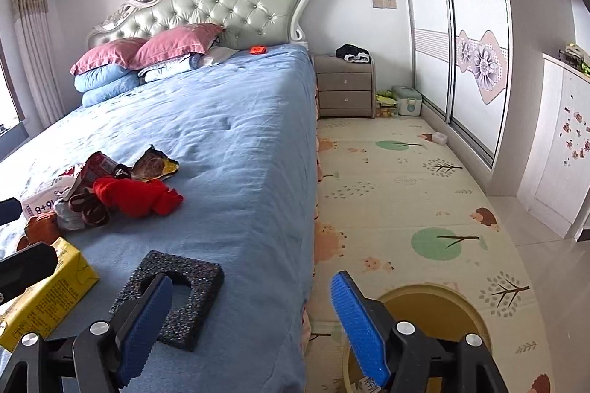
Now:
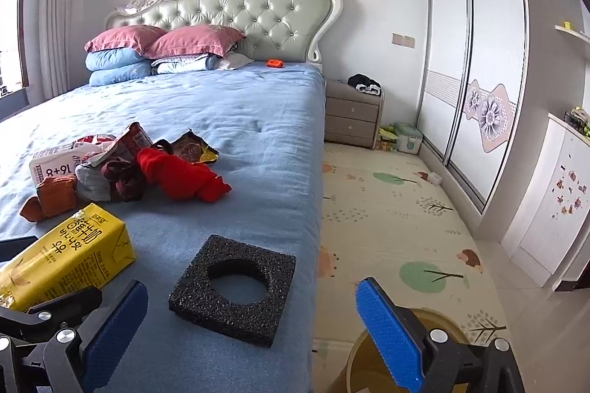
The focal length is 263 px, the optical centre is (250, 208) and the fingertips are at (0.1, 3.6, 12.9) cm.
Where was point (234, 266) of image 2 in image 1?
[167, 278]
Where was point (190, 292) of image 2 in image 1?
[125, 306]
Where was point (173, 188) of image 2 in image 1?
[128, 209]
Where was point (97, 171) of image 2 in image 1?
[70, 204]
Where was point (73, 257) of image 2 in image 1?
[42, 286]
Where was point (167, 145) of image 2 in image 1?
[125, 168]
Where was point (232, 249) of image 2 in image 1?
[164, 263]
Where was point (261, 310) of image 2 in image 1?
[178, 319]
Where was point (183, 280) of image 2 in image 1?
[121, 296]
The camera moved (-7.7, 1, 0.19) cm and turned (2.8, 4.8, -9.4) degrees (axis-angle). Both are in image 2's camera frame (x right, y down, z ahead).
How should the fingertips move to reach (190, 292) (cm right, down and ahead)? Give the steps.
In image 1: (125, 306)
Lens distortion: too large to triangulate
Estimated depth ≈ 15.0 cm
Right of the camera ≈ -3.6 cm
Down from the camera ≈ 5.1 cm
Offset = (right, down, depth) - fingertips = (-3.6, 5.1, 15.0) - (0.1, 3.6, 12.9) = (-3.7, 1.5, 2.1) cm
Between the fingers? no
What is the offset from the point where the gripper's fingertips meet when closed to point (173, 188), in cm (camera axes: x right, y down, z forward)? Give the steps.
In image 1: (128, 209)
Lens distortion: too large to triangulate
Estimated depth ≈ 25.1 cm
Right of the camera ≈ -7.5 cm
Down from the camera ≈ -1.9 cm
Offset = (right, down, depth) - fingertips = (-7.5, -1.9, 25.1) - (0.1, 3.6, 12.9) = (-7.6, -5.5, 12.2) cm
Between the fingers? no
